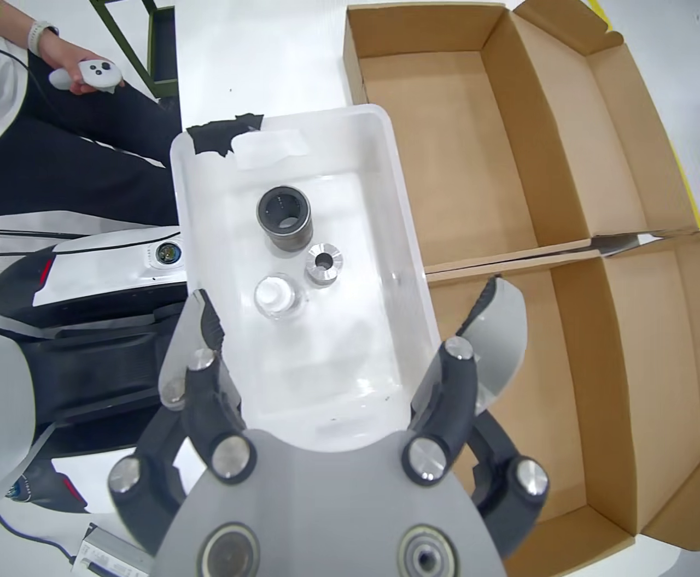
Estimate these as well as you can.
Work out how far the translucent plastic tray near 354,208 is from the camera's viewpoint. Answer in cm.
about 32.6 cm

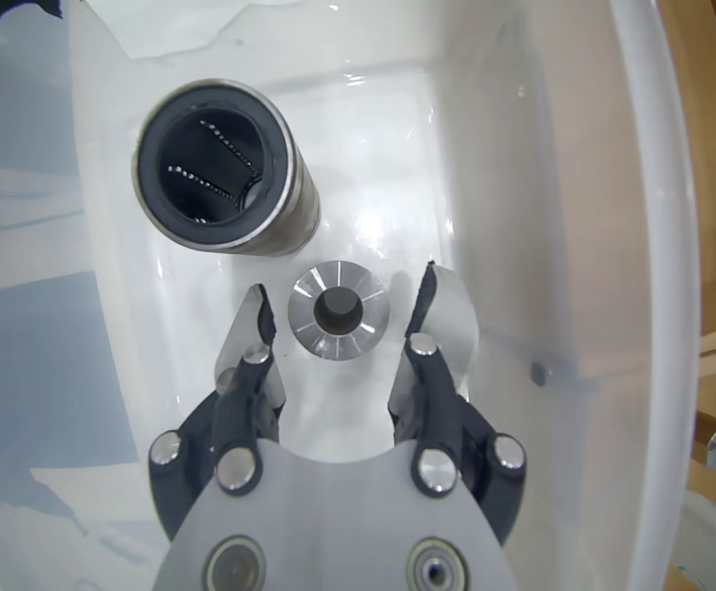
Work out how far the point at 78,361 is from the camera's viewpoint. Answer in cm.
about 15.6 cm

